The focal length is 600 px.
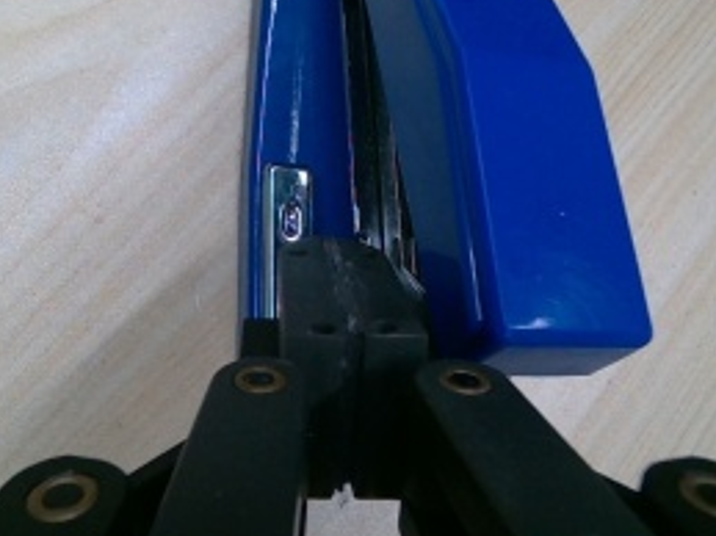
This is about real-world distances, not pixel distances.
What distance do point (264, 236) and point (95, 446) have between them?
0.169 feet

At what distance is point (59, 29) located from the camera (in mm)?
127

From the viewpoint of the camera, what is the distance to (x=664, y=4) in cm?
18.9

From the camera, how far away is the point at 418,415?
7.4cm

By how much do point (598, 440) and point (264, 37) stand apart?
0.390 ft

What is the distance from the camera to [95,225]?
11.9 centimetres

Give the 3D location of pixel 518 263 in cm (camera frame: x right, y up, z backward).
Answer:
(2.1, 0.0, -8.4)

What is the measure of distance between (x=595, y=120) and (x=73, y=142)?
0.324 feet

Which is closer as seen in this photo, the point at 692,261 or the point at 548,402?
the point at 548,402

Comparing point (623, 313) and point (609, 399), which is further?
point (609, 399)

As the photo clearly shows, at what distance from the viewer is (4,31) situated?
122 mm

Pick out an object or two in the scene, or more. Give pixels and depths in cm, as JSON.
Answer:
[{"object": "blue stapler", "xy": [476, 167], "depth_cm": 8.7}]

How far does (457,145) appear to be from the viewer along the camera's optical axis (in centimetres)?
8.9

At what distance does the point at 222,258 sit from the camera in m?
0.125

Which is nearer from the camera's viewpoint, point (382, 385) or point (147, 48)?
point (382, 385)

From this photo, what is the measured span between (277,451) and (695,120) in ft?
0.555

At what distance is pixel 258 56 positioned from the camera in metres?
0.130

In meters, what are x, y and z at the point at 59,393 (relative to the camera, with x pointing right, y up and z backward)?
(-0.057, -0.024, -0.108)
